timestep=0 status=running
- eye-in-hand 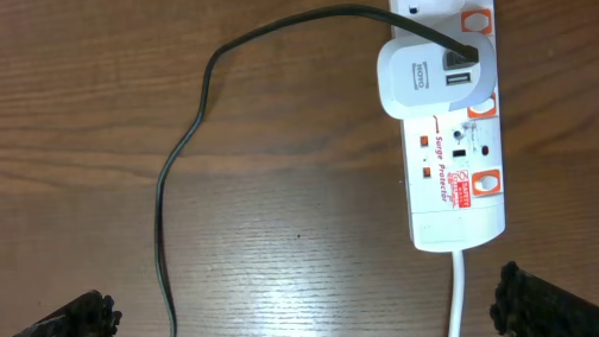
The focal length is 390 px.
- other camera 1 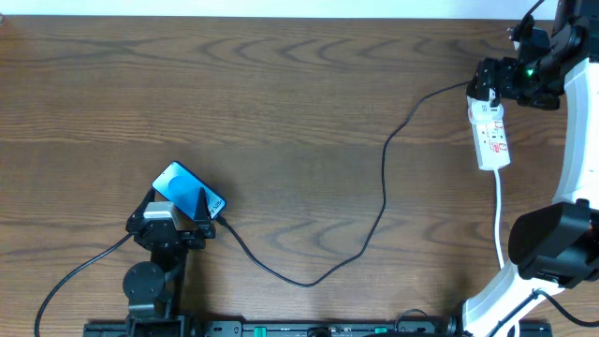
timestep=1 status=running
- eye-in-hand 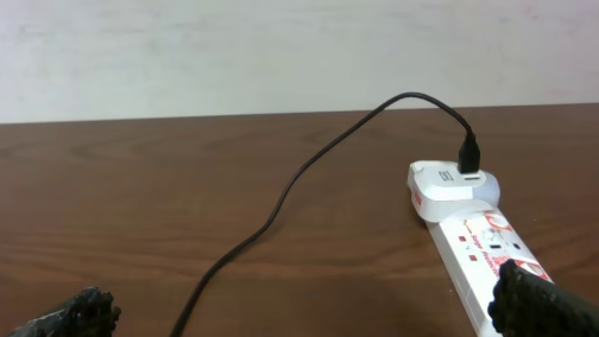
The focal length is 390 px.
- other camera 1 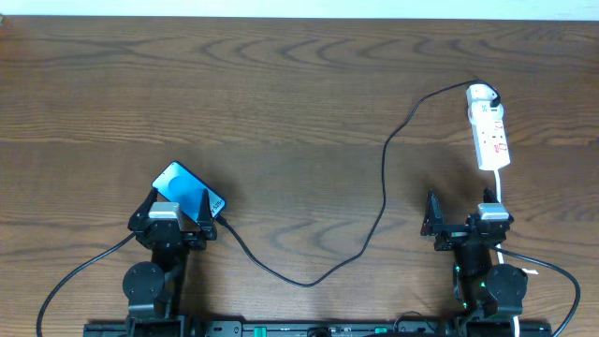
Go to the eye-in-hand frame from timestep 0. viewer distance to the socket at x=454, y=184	0.271 m
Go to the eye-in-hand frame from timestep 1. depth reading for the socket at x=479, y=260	0.298 m
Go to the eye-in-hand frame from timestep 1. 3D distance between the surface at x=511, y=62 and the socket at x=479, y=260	0.408 m
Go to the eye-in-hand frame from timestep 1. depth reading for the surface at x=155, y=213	0.405 m
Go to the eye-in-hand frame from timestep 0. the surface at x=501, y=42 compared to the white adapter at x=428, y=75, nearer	The white adapter at x=428, y=75
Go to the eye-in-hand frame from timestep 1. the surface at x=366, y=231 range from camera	0.371 m
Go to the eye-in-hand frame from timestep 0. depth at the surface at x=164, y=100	0.318 m
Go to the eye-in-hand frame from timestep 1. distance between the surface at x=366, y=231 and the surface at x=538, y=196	0.193 m
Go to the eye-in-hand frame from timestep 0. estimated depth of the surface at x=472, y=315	0.310 m
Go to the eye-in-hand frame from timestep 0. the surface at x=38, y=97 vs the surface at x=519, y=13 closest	The surface at x=519, y=13
